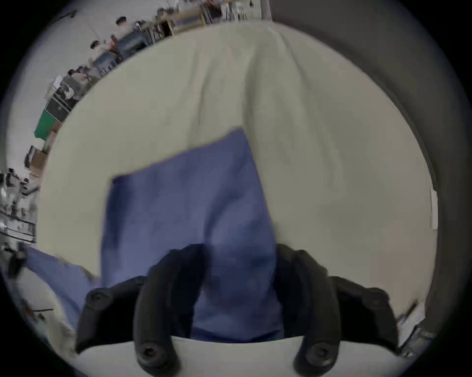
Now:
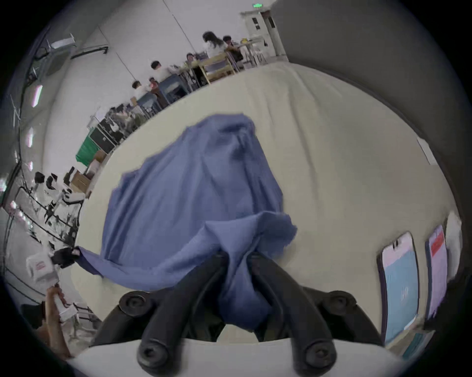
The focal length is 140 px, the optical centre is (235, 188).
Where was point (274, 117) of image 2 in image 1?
[208, 89]
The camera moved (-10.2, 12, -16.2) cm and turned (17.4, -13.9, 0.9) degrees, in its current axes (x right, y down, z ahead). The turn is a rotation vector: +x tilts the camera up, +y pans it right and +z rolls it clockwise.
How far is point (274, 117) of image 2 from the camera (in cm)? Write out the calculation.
Same point in image 1: (208, 89)
Lens distortion: too large to triangulate
Depth: about 34.3 cm
